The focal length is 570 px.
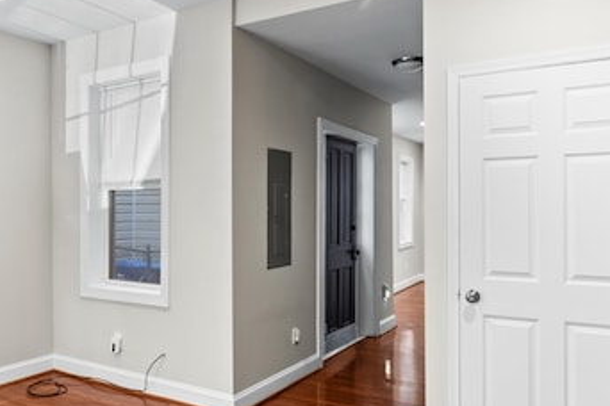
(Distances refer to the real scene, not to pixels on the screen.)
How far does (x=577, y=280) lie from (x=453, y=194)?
2.19ft

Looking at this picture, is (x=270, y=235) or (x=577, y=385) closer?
(x=577, y=385)

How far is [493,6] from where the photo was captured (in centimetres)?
301

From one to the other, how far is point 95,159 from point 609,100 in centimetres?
335

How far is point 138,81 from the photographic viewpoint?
13.6 ft

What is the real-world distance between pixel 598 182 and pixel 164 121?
263 centimetres

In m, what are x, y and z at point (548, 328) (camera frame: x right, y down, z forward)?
(1.11, 0.59, 2.86)

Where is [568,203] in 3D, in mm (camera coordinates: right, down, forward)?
(1184, 6, 2828)

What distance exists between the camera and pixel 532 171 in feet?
9.50

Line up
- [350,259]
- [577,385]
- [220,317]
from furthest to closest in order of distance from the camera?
[350,259] → [220,317] → [577,385]

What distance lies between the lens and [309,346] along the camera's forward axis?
15.5 feet

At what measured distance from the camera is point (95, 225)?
432cm

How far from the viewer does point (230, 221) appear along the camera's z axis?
3727mm

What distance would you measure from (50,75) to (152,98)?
1.11 m

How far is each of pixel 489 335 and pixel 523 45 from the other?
1.42 m

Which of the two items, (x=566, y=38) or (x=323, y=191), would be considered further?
(x=323, y=191)

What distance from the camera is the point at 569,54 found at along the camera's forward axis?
283cm

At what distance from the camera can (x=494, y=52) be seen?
2998 mm

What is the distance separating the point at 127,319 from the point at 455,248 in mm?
2433

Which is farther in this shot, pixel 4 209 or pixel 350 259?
pixel 350 259

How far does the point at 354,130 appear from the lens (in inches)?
217

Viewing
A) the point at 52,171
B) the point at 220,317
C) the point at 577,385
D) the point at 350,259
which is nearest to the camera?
the point at 577,385

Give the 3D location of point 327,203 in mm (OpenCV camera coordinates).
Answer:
(175, 9, 5213)
